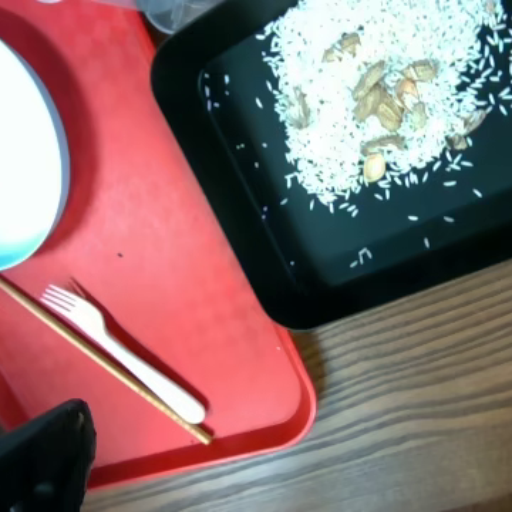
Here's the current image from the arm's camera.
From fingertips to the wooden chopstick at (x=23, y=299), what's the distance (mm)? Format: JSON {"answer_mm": 367}
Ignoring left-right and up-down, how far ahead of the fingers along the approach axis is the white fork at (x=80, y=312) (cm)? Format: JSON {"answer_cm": 24}
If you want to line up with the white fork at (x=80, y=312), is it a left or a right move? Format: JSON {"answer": "left"}
